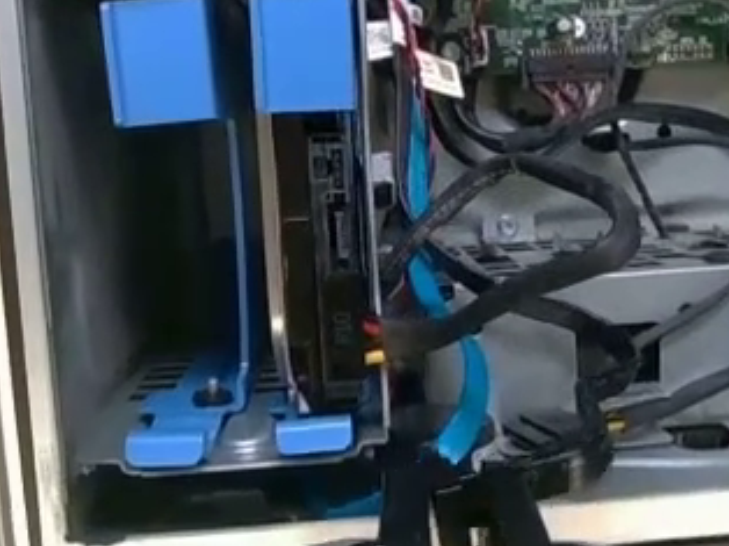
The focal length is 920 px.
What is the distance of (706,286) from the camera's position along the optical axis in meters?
0.26

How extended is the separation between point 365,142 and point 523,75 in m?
0.14

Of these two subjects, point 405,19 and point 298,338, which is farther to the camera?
point 405,19

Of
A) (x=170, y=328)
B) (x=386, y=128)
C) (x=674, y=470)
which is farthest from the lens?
(x=170, y=328)

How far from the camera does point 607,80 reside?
328 mm

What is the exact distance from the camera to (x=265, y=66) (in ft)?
0.63

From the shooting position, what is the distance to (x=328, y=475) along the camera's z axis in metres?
0.20

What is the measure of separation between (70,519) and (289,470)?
0.05 m

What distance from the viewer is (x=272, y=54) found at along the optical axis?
0.19 metres

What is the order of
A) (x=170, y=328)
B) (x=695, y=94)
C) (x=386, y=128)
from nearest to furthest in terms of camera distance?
(x=386, y=128)
(x=170, y=328)
(x=695, y=94)

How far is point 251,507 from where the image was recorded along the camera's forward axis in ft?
0.64

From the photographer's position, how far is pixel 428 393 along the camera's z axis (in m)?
0.22

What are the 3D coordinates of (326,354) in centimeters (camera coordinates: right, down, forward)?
(-0.8, 1.8, 20.2)

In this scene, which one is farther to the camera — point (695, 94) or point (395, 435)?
point (695, 94)

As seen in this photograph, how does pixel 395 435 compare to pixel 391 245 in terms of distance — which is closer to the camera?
pixel 395 435

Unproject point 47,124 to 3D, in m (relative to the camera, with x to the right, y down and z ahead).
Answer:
(-0.069, -0.032, 0.199)

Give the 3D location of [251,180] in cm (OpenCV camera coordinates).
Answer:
(-2.7, -2.3, 22.5)

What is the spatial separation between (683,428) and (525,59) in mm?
141

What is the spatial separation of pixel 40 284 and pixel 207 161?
0.16 meters

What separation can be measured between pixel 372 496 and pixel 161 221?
0.14 meters

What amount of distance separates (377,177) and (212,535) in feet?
0.34

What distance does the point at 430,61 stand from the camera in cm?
28.0

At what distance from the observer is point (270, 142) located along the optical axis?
0.664 feet
